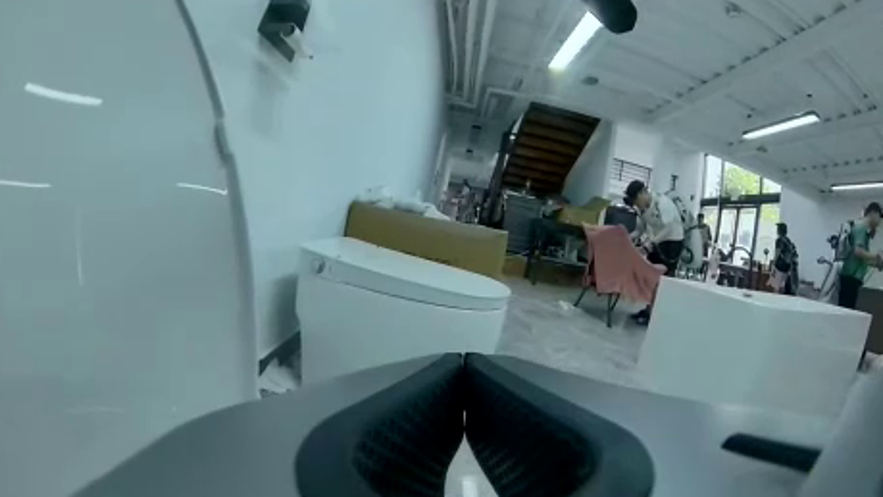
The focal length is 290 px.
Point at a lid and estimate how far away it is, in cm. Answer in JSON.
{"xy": [358, 264], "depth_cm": 83.0}
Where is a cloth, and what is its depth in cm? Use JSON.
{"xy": [614, 266], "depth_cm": 243.2}
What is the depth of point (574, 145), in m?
4.560
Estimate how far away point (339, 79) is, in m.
1.081
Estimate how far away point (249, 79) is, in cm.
59.9
